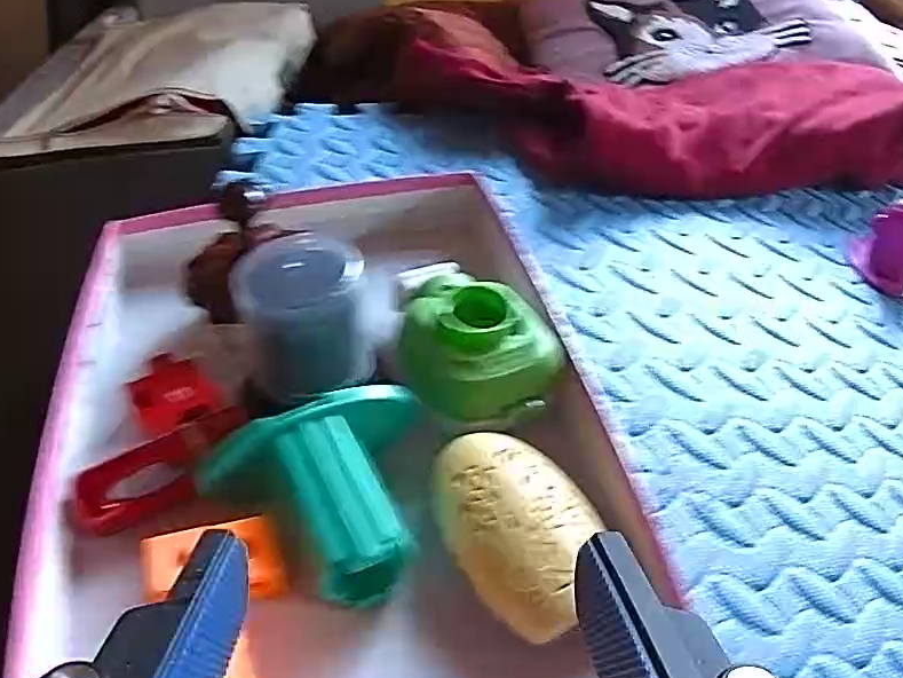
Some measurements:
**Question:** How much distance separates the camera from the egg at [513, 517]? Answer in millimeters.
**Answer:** Roughly 198 mm from the viewpoint.

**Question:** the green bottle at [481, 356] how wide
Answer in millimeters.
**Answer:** It's about 58 mm across.

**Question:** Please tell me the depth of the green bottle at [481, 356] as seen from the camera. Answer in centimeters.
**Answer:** Roughly 23.7 cm.

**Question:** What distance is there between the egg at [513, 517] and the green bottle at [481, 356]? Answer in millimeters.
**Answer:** Around 60 mm, point to point.

